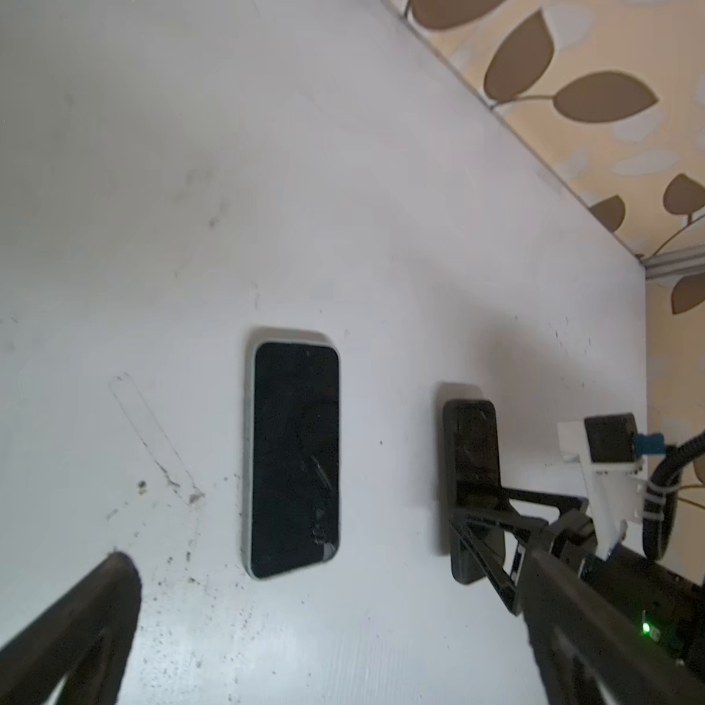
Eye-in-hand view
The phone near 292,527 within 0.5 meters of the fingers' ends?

Yes.

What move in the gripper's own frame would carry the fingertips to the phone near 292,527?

0.025 meters left, 0.135 meters down and 0.131 meters forward.

